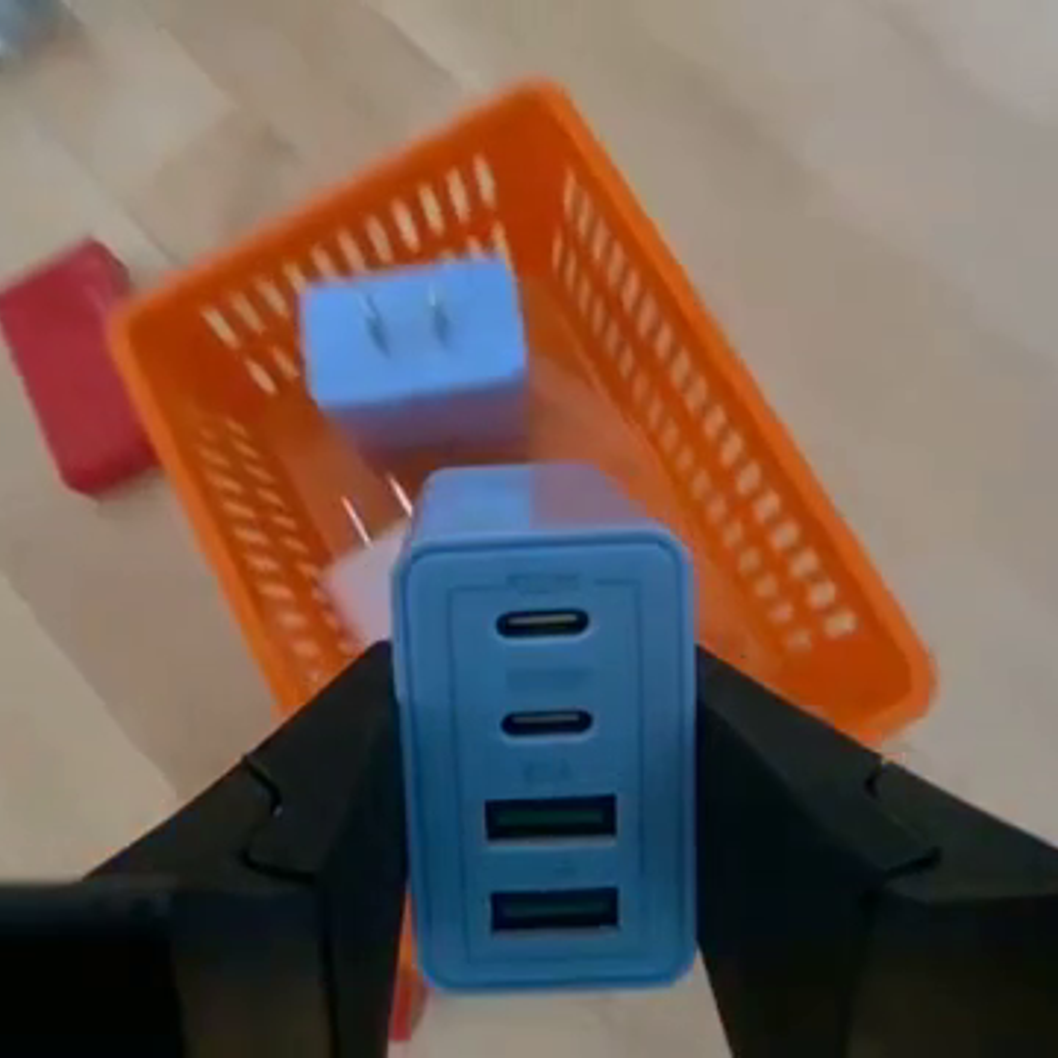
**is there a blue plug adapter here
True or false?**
true

